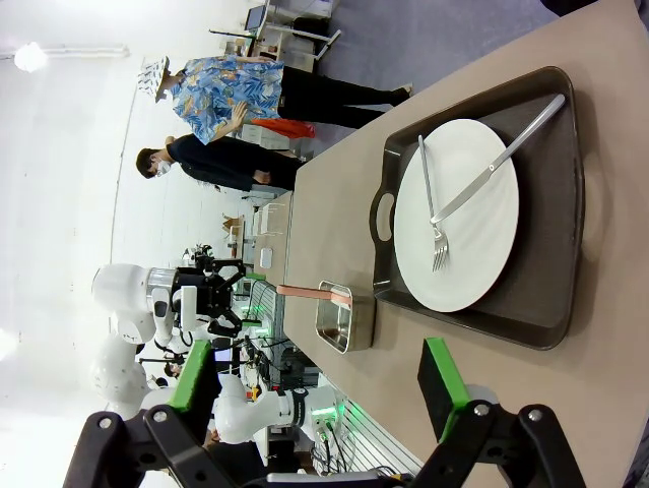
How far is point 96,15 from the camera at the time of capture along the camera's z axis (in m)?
3.38

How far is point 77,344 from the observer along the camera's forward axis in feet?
12.97

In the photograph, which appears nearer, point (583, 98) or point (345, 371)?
point (583, 98)

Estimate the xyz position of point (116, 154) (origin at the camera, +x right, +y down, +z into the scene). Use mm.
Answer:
(-2711, -1183, 4183)

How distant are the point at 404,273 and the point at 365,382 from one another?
0.27m

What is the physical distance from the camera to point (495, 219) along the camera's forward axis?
39.8cm

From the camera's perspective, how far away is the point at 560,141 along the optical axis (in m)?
0.32

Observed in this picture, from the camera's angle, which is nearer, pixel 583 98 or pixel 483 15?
pixel 583 98

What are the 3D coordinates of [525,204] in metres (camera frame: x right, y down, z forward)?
(0.225, -0.045, 0.369)

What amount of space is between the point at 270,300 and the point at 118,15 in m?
4.11

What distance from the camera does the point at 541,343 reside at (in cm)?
31.1

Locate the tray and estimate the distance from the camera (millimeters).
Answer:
(553, 202), 332 millimeters

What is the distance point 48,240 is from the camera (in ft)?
12.55

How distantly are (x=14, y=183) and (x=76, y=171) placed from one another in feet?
3.21

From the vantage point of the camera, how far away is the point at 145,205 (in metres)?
4.35

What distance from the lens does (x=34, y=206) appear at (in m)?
3.74

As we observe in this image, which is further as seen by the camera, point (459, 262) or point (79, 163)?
point (79, 163)

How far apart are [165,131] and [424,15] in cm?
364.3
